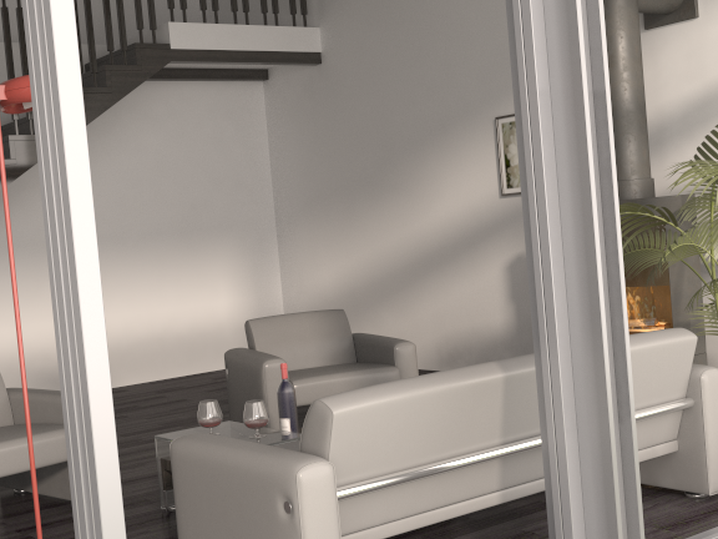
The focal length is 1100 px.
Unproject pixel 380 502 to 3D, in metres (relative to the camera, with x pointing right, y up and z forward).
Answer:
(0.07, -0.75, 3.58)

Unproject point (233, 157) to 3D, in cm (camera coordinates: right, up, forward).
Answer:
(-118, 105, 1040)

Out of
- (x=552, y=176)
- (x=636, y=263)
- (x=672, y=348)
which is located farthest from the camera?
(x=636, y=263)

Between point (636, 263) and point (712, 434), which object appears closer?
point (712, 434)

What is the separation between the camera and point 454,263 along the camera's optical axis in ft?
28.5

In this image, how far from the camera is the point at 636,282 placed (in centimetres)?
640

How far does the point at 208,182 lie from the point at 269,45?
1487mm

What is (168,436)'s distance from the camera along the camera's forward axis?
16.4 feet

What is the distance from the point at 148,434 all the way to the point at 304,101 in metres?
4.05

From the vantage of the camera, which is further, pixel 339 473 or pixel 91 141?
pixel 91 141

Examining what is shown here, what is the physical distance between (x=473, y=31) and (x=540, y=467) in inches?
193

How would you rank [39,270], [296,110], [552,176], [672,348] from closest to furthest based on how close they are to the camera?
[552,176]
[672,348]
[39,270]
[296,110]

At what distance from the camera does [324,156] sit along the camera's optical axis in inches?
391

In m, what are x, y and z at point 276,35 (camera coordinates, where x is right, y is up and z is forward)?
(-0.72, 2.02, 9.52)

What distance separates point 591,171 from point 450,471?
1.11m

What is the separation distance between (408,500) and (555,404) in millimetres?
622

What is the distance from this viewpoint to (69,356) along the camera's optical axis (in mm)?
2429

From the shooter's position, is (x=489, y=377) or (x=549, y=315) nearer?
(x=549, y=315)

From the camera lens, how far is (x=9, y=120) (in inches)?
358

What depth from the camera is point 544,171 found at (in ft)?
11.0

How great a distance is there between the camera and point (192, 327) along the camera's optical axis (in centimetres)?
1010

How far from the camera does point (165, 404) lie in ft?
27.4

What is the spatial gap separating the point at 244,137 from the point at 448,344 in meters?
3.06
